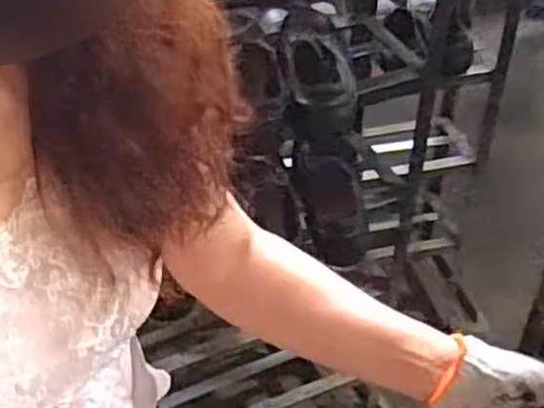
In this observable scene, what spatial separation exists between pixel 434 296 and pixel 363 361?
1535 mm

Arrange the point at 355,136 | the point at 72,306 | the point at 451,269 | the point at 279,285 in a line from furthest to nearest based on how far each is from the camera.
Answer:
the point at 451,269, the point at 355,136, the point at 279,285, the point at 72,306

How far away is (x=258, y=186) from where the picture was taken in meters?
1.230

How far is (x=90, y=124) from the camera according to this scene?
435 mm

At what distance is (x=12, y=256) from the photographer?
0.443 metres

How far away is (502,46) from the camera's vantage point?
1.617 m

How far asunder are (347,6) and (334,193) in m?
0.331

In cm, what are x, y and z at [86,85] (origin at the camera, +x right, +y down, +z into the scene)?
(-10.6, -6.8, 42.3)

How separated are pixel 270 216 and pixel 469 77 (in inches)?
26.12

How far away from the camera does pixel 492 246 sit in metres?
2.006

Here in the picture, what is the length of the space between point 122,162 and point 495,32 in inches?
51.99

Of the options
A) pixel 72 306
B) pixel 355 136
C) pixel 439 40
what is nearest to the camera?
pixel 72 306

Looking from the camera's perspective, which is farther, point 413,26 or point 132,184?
point 413,26

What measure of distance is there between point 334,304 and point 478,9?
1153mm

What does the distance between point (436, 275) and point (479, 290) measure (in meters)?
0.123

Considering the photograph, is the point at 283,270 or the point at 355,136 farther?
the point at 355,136

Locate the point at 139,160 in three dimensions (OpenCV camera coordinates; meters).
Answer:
(-0.080, -0.026, 0.446)

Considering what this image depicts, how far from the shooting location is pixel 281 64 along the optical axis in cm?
100.0

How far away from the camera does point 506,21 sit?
61.50 inches

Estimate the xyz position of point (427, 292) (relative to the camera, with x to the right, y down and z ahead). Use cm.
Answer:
(42.7, 24.4, 210.9)

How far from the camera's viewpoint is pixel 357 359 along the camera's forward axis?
621 mm

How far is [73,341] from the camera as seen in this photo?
0.478 metres

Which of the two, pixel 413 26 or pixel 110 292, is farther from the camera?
pixel 413 26
